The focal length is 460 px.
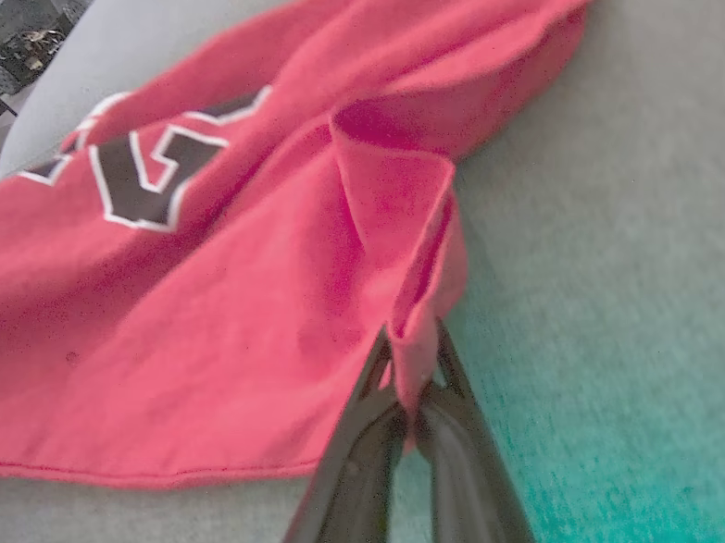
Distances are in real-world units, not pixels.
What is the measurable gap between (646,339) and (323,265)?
3.36 inches

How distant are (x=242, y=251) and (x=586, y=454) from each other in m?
0.111

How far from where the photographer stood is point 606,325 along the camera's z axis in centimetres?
10.4

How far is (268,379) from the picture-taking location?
0.127 metres

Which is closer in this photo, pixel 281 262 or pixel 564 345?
pixel 564 345

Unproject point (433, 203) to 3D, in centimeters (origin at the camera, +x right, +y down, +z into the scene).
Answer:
(2.0, -1.9, 12.8)

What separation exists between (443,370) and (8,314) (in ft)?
0.512

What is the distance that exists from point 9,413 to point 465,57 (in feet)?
0.633

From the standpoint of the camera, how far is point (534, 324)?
0.111 m

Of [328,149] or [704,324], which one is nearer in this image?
[704,324]

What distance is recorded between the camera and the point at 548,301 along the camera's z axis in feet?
0.369

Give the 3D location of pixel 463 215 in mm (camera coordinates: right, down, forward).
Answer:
(31, -17, 138)

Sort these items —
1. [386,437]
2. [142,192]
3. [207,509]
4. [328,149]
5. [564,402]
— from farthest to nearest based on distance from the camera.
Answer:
[142,192], [328,149], [207,509], [564,402], [386,437]

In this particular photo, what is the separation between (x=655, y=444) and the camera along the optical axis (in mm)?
87

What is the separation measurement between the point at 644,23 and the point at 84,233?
212mm

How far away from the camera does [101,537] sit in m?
0.130

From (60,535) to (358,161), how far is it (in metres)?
0.141

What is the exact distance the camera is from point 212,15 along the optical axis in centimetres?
52.3

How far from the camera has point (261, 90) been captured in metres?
0.176

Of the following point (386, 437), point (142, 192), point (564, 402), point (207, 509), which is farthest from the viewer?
point (142, 192)

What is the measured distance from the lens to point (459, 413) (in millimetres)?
74

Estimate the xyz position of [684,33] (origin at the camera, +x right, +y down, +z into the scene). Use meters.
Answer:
(0.109, -0.081, 0.147)
